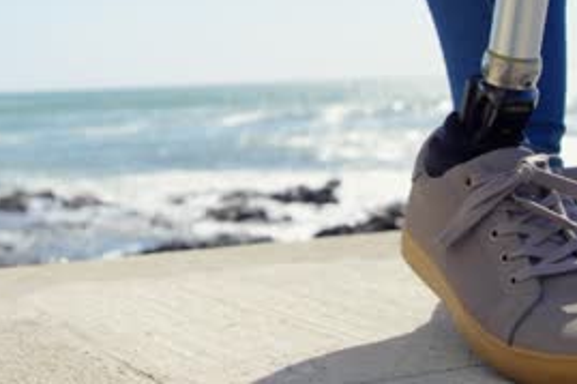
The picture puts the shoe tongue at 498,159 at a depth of 113.6 cm.
